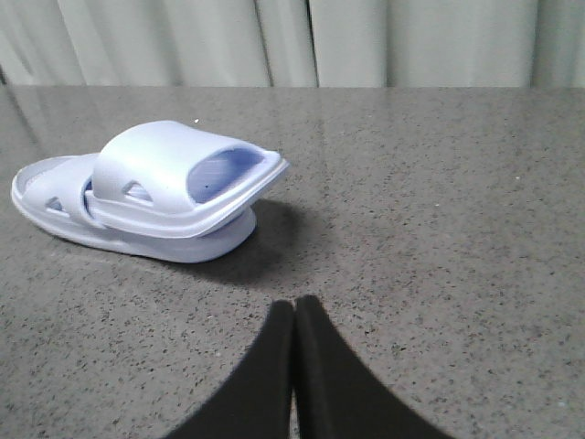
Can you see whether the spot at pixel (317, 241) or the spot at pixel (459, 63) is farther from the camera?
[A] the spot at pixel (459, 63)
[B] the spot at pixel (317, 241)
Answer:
[A]
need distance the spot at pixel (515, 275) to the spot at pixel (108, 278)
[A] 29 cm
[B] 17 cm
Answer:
[A]
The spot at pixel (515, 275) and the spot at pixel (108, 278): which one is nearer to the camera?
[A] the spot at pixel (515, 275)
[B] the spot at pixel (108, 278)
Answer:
[A]
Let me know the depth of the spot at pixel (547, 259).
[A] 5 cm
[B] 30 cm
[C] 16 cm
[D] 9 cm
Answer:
[B]
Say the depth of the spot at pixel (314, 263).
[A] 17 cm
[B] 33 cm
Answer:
[B]
